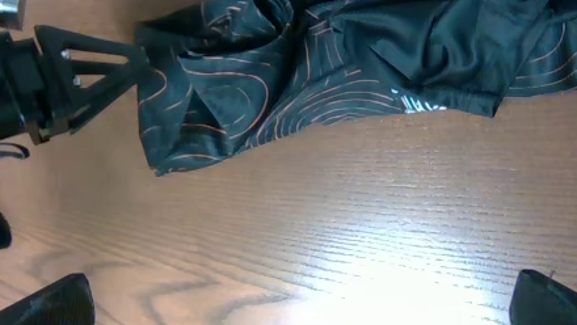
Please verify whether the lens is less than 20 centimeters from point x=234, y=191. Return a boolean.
False
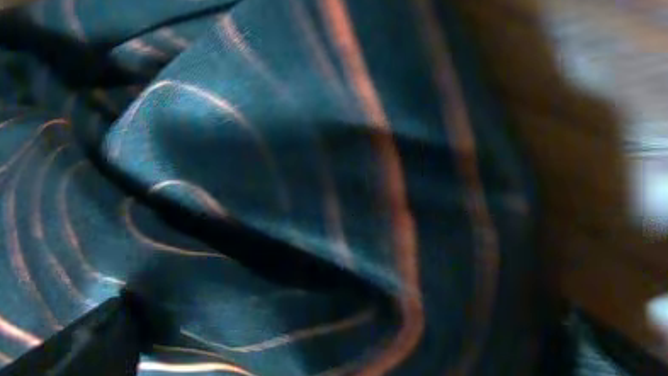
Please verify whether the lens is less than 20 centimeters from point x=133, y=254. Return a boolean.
True
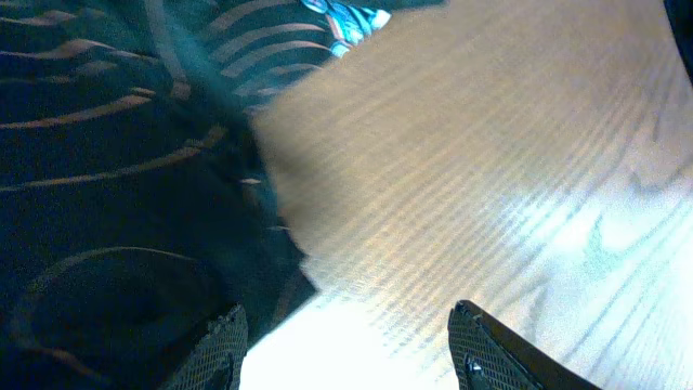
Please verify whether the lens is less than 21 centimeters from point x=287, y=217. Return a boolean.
True
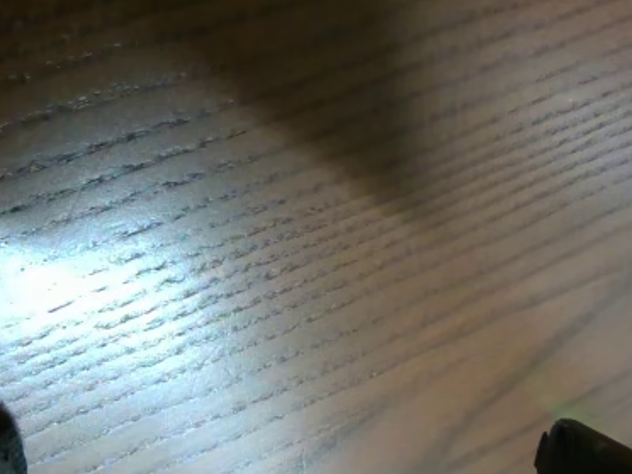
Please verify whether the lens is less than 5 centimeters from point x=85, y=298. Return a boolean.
False
